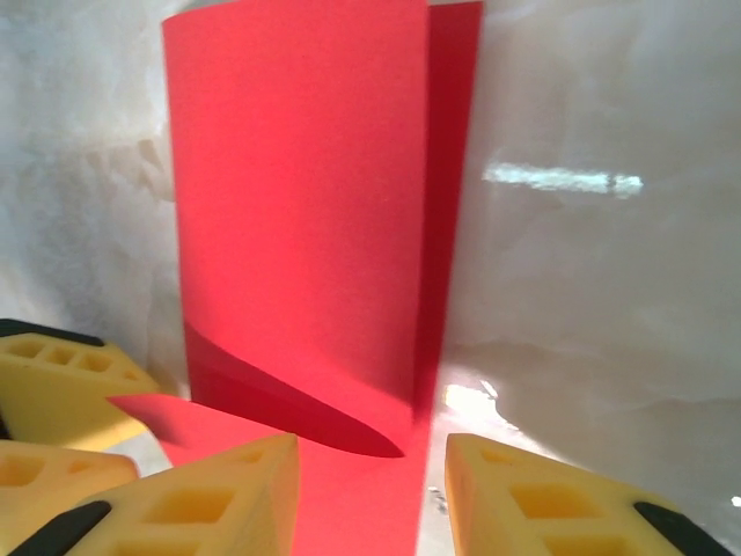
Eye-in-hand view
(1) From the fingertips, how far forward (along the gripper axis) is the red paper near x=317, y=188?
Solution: 0.040 m.
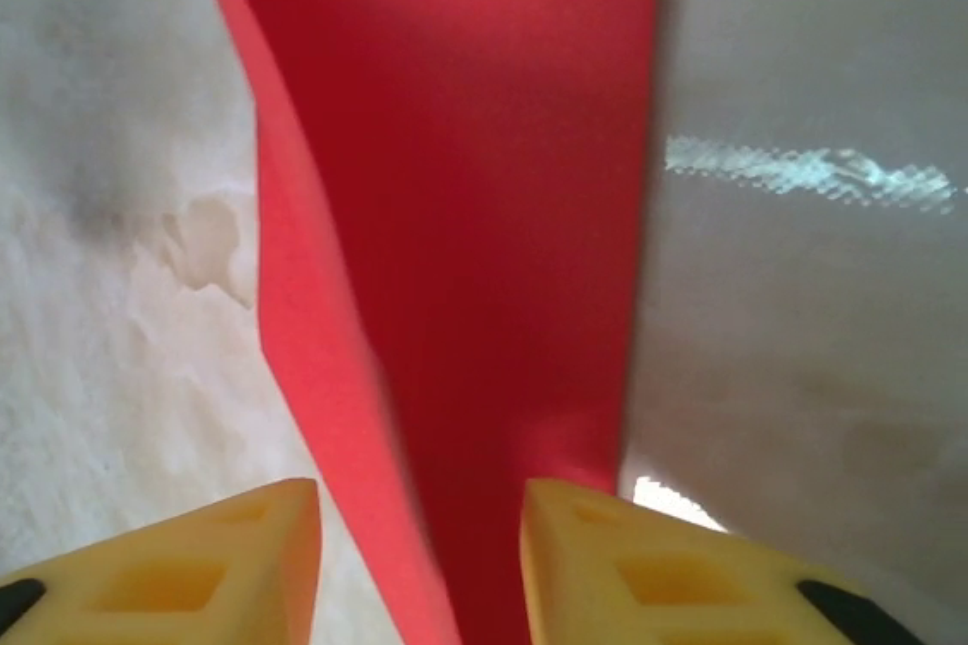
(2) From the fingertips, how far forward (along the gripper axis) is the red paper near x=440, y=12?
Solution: 0.046 m.
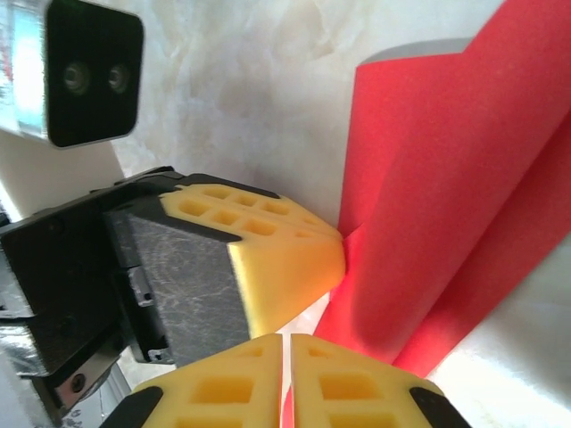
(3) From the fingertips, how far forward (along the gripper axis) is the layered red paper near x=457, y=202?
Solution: 0.013 m.
